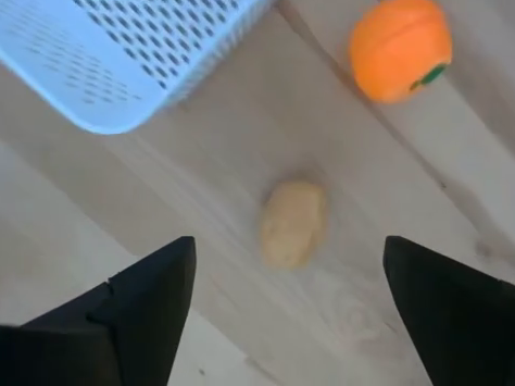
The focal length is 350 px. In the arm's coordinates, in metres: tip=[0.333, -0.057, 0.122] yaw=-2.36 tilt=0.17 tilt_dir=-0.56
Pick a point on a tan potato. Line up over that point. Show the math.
Tan potato: pixel (293, 224)
Going straight down, the gripper lands at: (285, 190)
Gap right in the image ≈ 0.006 m
Gap up in the image ≈ -0.020 m
Image right, in the arm's axes = (cos(yaw), sin(yaw)) = (cos(-2.36), sin(-2.36)) = (-0.710, -0.704)
Image up, in the arm's axes = (-sin(yaw), cos(yaw)) = (0.704, -0.710)
Move = gap right × image right + gap up × image up = 0.006 × (-0.710, -0.704) + (-0.020) × (0.704, -0.710) = (-0.018, 0.010) m
New position = tip + move = (0.333, -0.057) + (-0.018, 0.010) = (0.315, -0.047) m
Distance to move = √((-0.018)² + 0.010²) = 0.021 m
Lined up before moving (within 0.02 m)? 0.021 ≥ 0.02, so no
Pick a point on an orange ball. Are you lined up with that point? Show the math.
Orange ball: pixel (402, 38)
Going straight down, the gripper lands at: (285, 190)
Gap right in the image ≈ 0.058 m
Gap up in the image ≈ 0.084 m
Image right, in the arm's axes = (cos(yaw), sin(yaw)) = (cos(-2.36), sin(-2.36)) = (-0.710, -0.704)
Image up, in the arm's axes = (-sin(yaw), cos(yaw)) = (0.704, -0.710)
Move = gap right × image right + gap up × image up = 0.058 × (-0.710, -0.704) + 0.084 × (0.704, -0.710) = (0.018, -0.100) m
New position = tip + move = (0.333, -0.057) + (0.018, -0.100) = (0.351, -0.157) m
Distance to move = √(0.018² + (-0.100)²) = 0.102 m
Lined up (within 0.02 m)? 0.102 ≥ 0.02, so no
